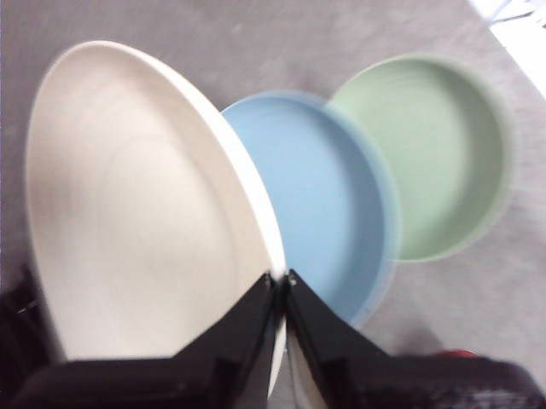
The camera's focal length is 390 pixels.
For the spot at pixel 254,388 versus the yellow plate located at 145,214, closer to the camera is the spot at pixel 254,388.
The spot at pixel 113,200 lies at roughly 203 mm from the camera.
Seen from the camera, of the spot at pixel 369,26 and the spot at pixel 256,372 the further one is the spot at pixel 369,26.
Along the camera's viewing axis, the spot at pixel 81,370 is 56 mm out.
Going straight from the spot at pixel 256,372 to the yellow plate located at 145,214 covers 120 mm.
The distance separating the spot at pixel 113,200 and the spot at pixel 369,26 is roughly 564 mm.
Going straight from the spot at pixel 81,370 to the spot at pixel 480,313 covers 504 mm.
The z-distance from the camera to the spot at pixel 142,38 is 466 mm.
